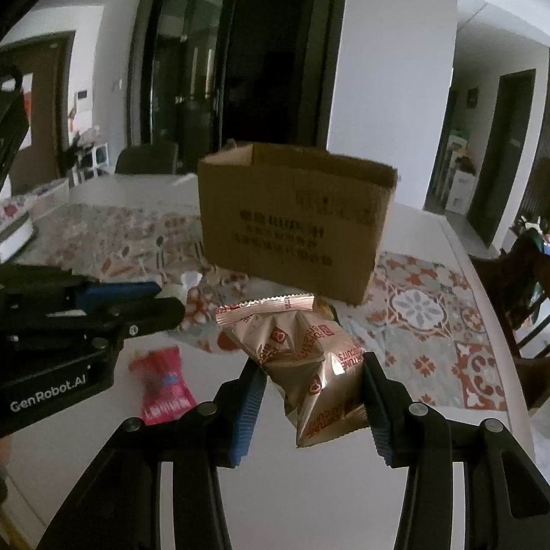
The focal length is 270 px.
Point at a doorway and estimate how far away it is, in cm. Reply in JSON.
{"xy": [502, 135], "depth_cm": 214.1}
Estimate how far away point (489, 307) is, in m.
0.347
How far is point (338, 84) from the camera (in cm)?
106.3
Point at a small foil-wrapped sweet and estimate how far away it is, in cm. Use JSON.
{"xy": [307, 354], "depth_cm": 9.5}
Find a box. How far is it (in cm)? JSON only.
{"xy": [295, 216], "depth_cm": 27.5}
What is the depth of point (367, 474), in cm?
16.5
